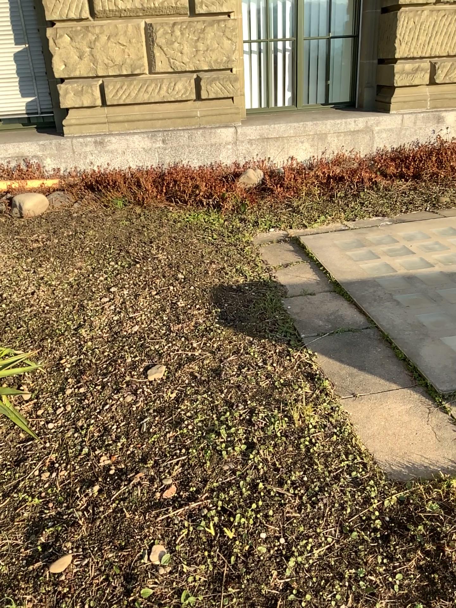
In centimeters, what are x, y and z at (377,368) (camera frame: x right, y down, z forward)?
(69, 32, 232)

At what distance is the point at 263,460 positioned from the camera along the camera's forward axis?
5.91 feet

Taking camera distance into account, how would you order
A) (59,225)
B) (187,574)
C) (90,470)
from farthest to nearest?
(59,225) > (90,470) > (187,574)

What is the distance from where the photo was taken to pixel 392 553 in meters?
1.47

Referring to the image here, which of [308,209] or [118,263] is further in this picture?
[308,209]

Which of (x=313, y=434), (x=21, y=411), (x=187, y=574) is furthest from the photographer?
(x=21, y=411)

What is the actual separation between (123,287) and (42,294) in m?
0.50

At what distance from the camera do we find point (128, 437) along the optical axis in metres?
1.93

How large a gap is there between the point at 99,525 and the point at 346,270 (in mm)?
2305

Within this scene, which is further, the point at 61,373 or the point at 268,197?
the point at 268,197

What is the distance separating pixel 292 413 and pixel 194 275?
1.55m

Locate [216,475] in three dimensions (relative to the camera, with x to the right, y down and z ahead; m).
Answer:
(-0.04, 0.61, 1.74)

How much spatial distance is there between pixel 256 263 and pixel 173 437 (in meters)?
1.88

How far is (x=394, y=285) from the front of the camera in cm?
305

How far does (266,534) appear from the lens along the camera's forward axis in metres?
1.53

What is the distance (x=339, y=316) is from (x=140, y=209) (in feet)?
8.67

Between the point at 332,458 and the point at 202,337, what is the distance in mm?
1027

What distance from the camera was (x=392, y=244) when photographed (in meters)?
3.72

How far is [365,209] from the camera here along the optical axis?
15.2 ft

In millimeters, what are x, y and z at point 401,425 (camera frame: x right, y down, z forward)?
(681, 499, 1975)

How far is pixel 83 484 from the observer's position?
1.73m

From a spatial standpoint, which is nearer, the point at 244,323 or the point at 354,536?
the point at 354,536

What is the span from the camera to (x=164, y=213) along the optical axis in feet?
15.4
